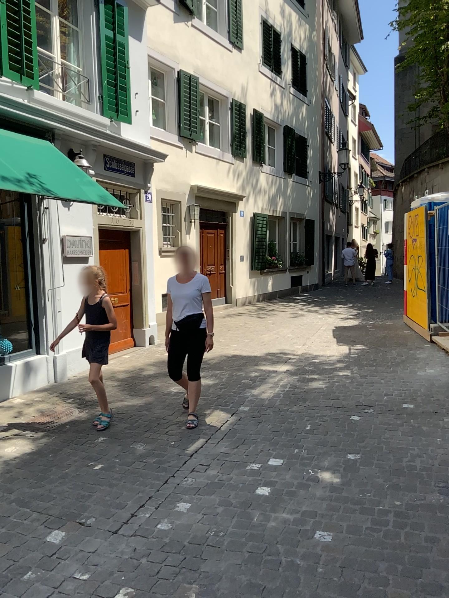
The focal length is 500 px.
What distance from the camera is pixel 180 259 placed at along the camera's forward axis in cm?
450

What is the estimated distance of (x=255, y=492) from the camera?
3207mm

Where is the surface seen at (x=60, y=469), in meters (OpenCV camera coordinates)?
(-1.19, 1.24, 3.60)

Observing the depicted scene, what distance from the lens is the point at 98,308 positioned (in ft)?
14.5

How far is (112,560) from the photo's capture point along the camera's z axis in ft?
8.46

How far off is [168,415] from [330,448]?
1611mm

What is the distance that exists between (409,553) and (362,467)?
969 millimetres

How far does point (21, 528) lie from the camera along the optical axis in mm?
2877

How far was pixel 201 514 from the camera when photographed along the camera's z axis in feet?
9.79

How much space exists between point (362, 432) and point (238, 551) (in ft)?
6.07

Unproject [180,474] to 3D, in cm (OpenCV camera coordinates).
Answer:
(-32, 125, 352)

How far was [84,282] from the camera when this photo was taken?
4.50 metres

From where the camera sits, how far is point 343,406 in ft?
15.7

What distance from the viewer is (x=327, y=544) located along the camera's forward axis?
2615mm

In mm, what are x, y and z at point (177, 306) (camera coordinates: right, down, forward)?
(-435, 80, 4543)
